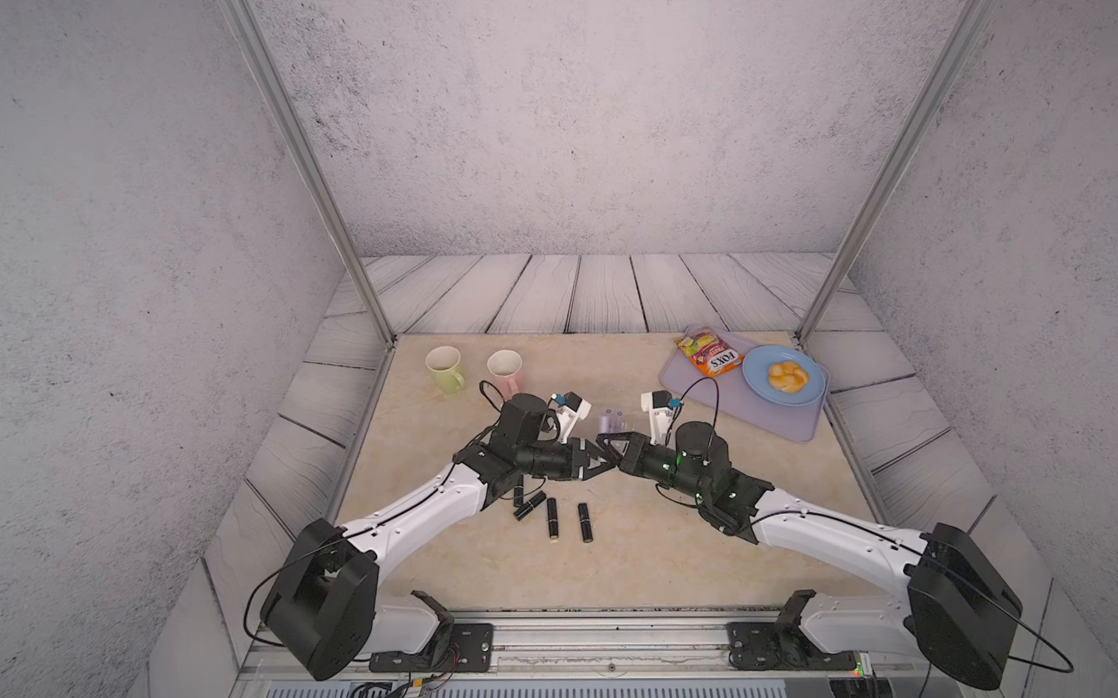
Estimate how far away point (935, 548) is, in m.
0.47
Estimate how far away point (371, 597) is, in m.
0.43
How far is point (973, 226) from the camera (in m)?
0.74
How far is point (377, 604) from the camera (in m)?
0.52
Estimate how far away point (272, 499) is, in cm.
79.5
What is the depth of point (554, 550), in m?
0.86
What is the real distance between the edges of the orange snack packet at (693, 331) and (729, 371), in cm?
14.4
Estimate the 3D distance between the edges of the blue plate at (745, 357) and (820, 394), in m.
0.20
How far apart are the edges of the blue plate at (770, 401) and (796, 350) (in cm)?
19.2
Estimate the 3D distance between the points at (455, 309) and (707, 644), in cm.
95.4
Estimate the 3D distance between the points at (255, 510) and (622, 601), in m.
0.66
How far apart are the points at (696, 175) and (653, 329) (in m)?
0.45
